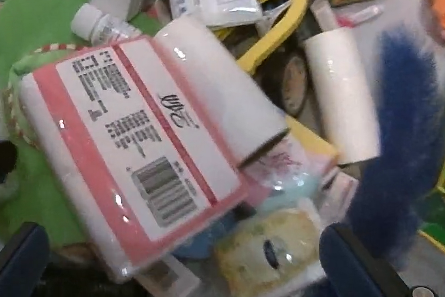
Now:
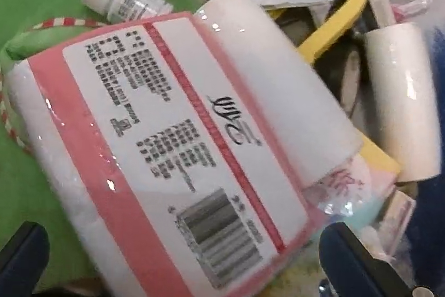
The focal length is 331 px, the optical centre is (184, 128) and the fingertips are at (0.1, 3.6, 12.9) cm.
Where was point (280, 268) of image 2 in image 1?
[215, 220]
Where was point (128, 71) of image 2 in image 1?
[100, 79]
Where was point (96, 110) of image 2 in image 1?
[78, 104]
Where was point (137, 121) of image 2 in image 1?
[106, 111]
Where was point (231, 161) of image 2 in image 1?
[174, 138]
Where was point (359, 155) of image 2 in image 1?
[297, 141]
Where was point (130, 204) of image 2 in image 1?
[100, 164]
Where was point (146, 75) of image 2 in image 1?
[113, 81]
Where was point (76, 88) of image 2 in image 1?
[65, 90]
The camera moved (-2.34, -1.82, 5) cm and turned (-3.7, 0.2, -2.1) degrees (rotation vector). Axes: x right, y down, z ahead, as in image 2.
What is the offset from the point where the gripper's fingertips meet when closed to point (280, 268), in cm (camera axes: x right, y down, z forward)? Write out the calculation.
Match in image 1: (215, 220)
Lens distortion: too large to triangulate
Estimated depth ≈ 11.4 cm
Right of the camera ≈ 3.6 cm
Down from the camera ≈ 5.3 cm
Offset = (right, down, depth) - fingertips = (3.6, 5.3, 11.4) - (0.1, 3.6, 12.9) = (3.5, 1.7, -1.5) cm
Between the fingers? maybe
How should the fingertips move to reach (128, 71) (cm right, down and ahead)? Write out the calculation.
Match in image 1: (100, 79)
Lens distortion: small
With the camera's turn undone = (100, 79) rotated by (3.7, -0.2, 2.1) degrees = (100, 54)
Disparity in x = 100 - 128 = -28 px
Pixels from centre = 100 - 184 = -84 px
Depth = (focal length × move right - pixels from centre × move ahead) / disparity = (331 × (-2.34) - (-84) × 5) / (-28) = (-774.54 - (-420)) / (-28) = -354.54 / (-28) = 12.7 cm
Right of the camera = (x - centre x) × depth / focal length = (128 - 184) × 12.7 / 331 = -2.1 cm
Down from the camera = (y - centre y) × depth / focal length = (71 - 128) × 12.7 / 331 = -2.2 cm
Offset = (right, down, depth) - fingertips = (-2.1, -2.2, 12.7) - (0.1, 3.6, 12.9) = (-2.2, -5.8, -0.2) cm
Between the fingers? no
